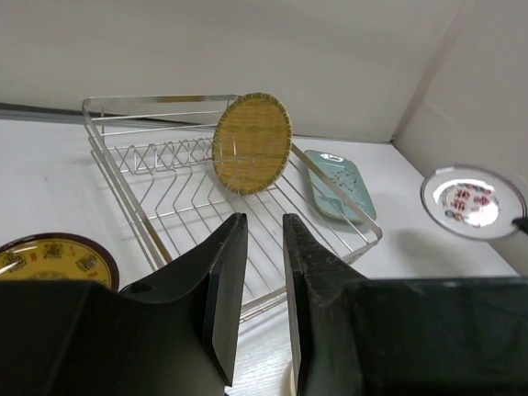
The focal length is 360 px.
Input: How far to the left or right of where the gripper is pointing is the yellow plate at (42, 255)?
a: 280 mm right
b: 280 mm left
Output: b
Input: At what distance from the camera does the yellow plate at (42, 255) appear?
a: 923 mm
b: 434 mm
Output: b
